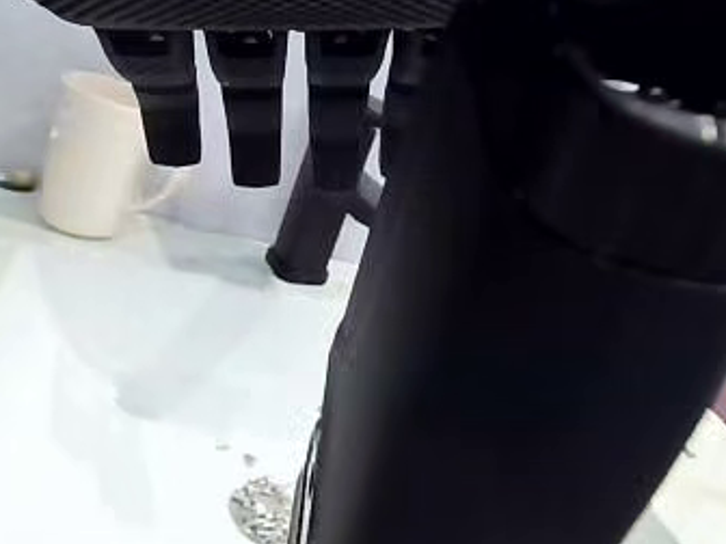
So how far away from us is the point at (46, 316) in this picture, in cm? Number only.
45.0
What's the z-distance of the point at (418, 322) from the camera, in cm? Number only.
6.8
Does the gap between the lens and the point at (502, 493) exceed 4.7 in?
Nope.
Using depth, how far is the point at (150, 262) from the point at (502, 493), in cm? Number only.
51.6
